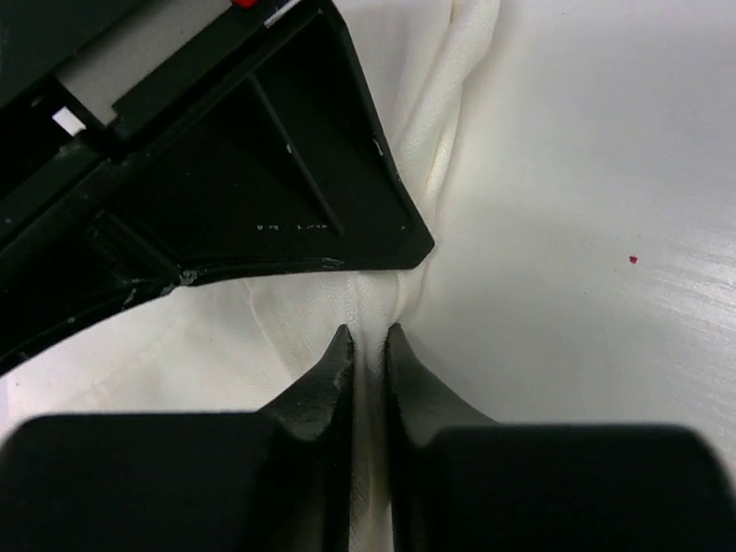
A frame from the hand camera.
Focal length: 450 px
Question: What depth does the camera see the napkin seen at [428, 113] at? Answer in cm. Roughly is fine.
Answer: Approx. 15 centimeters.

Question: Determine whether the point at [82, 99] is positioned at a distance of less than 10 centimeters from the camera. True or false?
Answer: True.

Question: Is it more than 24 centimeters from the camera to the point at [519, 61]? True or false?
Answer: False.

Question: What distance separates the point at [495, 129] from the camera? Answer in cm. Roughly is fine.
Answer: Approx. 14 centimeters.

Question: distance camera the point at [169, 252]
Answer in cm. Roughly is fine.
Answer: Approx. 8 centimeters.

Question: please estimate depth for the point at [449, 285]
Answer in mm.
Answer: Approx. 147 millimeters.

